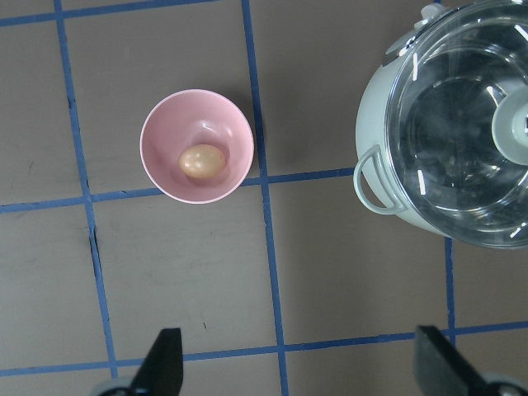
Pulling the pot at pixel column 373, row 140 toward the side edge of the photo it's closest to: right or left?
right
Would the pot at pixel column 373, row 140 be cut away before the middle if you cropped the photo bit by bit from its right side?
yes
